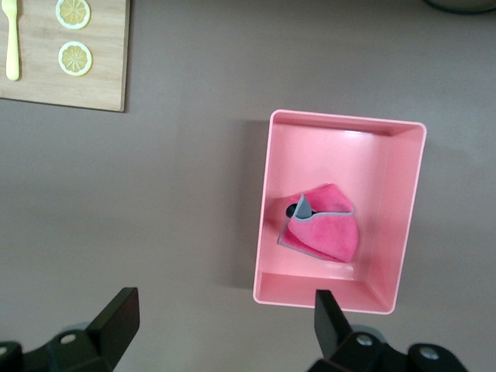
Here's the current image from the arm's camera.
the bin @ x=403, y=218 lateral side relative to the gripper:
right
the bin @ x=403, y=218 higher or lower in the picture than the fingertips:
higher
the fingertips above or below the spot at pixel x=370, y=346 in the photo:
above
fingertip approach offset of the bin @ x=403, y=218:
33.1 centimetres
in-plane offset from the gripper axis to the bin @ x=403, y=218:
right 27.1 centimetres, down 3.1 centimetres
